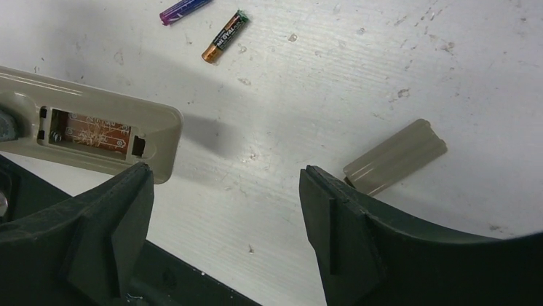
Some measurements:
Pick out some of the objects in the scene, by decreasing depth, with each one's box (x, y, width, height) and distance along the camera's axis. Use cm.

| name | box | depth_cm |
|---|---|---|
| black and copper battery | [202, 10, 47, 53] | 22.7 |
| beige battery cover | [344, 119, 103, 77] | 18.4 |

